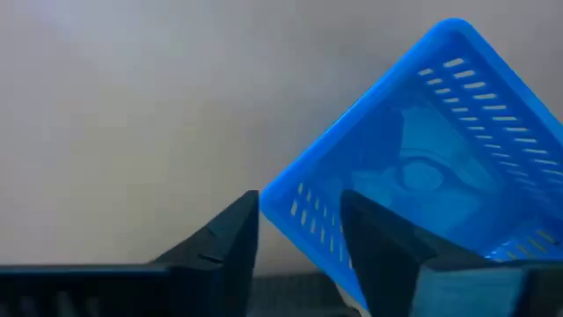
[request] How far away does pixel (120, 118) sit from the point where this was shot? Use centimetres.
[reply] Approximately 19.7 centimetres
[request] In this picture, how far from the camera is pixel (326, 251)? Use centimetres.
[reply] Approximately 15.9 centimetres
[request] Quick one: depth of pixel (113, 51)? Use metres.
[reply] Approximately 0.186 metres
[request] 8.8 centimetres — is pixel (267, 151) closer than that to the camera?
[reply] No
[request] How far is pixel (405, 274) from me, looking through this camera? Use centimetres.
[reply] Approximately 6.5 centimetres
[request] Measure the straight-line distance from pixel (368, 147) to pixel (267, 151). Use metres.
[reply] Approximately 0.069 metres
